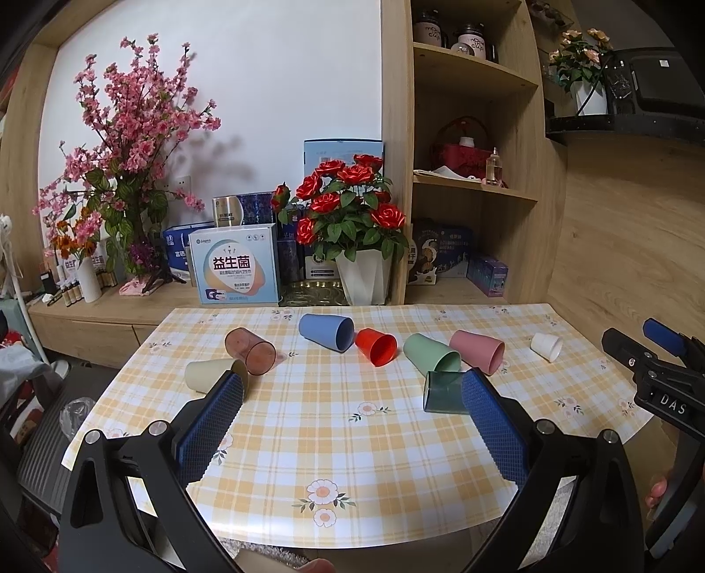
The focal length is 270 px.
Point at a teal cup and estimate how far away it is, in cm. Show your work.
Location: (429, 355)
Edge pixels: (423, 375), (438, 341)
Size in pixels = √((438 - 423)² + (375 - 341)²) = 37 px
Physical size ≈ 6.7 cm
Distance from the camera = focal length · physical size / size in pixels = 270 · 6.7 / 37 = 48.9 cm
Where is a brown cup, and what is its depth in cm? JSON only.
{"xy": [258, 353], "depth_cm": 46.5}
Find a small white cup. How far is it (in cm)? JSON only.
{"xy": [547, 345], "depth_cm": 48.6}
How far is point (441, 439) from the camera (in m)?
0.350
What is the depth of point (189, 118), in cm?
67.5
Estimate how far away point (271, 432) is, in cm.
36.0
